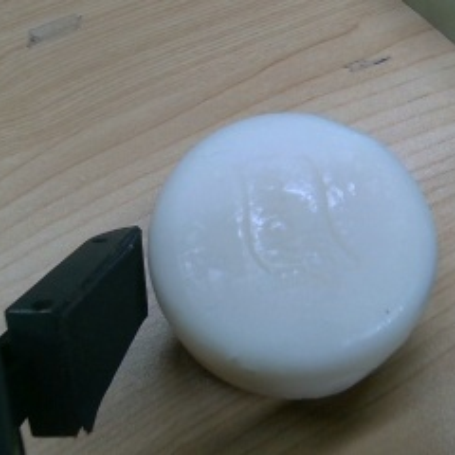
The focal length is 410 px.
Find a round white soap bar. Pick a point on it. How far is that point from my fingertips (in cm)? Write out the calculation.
Where the fingertips would meet: pixel (298, 255), depth ≈ 11.4 cm
Round white soap bar: pixel (292, 239), depth ≈ 8.5 cm
Ahead = object depth − fingertip depth = 8.5 − 11.4 = -2.9 cm
Right of the fingertips ≈ -0.4 cm
Down from the fingertips ≈ -0.5 cm
Distance = √(ahead² + right² + down²) = √((-2.9)² + (-0.4)² + (-0.5)²) = 3.0 cm
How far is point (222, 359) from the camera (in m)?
0.082
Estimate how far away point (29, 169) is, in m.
0.136
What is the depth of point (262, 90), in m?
0.151
